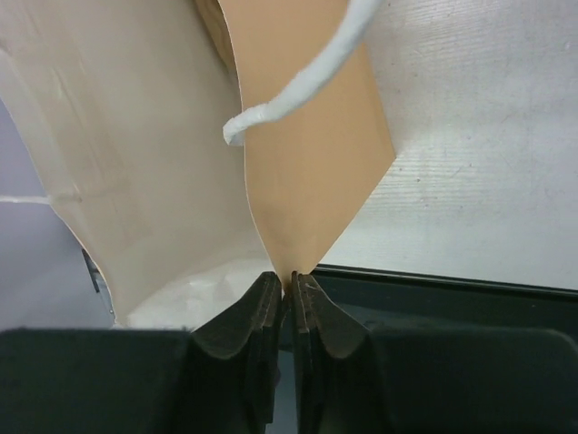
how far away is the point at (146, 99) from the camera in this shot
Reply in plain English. The range from the camera to the point at (146, 99) is 232 millimetres.
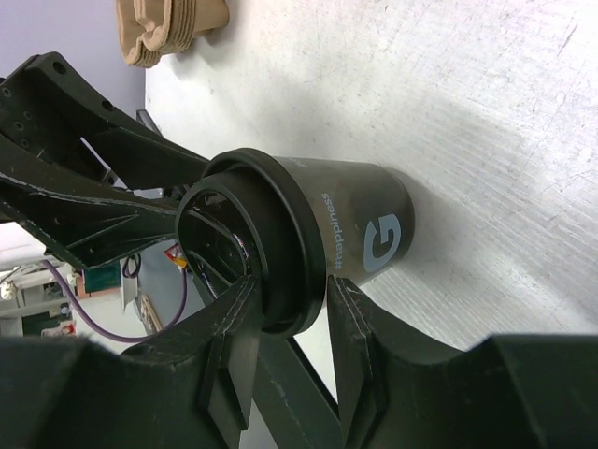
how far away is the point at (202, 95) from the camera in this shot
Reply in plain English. The range from the camera to the point at (202, 95) is 440 millimetres.
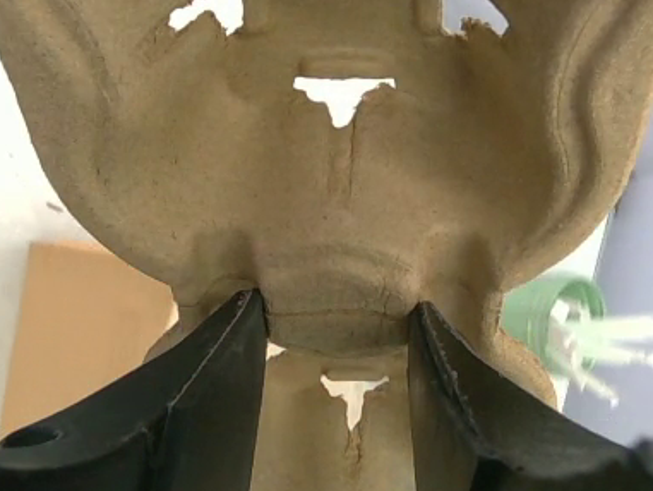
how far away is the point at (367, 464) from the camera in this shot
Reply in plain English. The range from the camera to the point at (367, 464) is 162 millimetres.
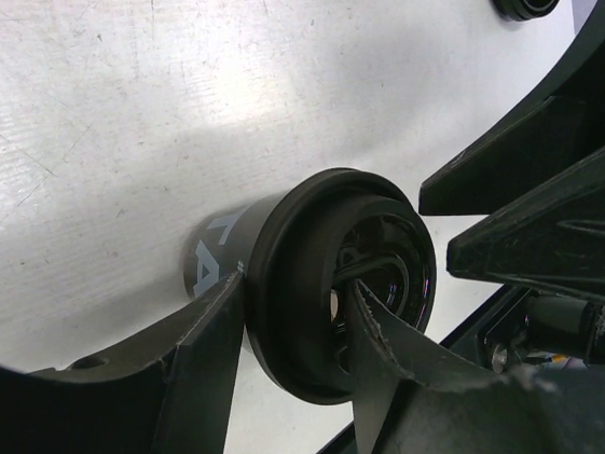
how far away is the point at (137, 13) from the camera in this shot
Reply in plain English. The range from the camera to the point at (137, 13) is 203 millimetres.
